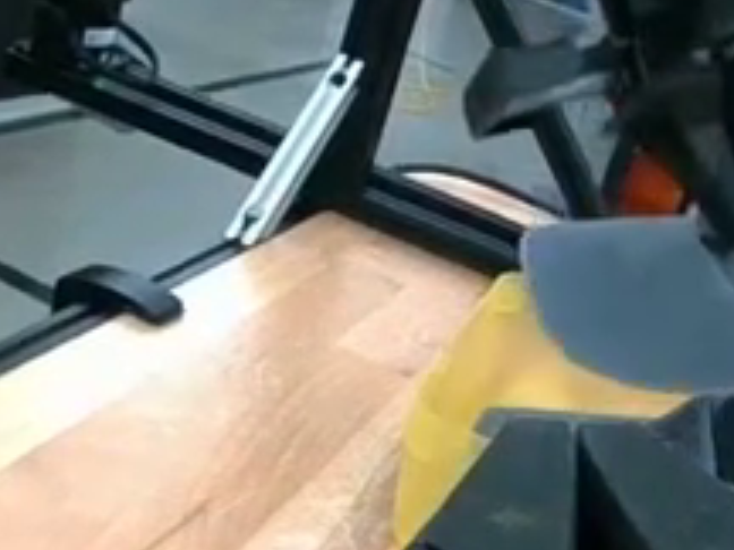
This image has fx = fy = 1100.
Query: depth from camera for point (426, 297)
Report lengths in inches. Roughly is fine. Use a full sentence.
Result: From the lens, point (426, 297) is about 26 inches away.
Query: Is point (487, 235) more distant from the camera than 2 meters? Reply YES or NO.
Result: NO
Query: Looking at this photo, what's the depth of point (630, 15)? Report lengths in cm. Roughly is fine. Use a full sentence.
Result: Point (630, 15) appears at a camera distance of 39 centimeters.
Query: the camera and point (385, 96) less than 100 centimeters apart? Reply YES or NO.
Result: YES
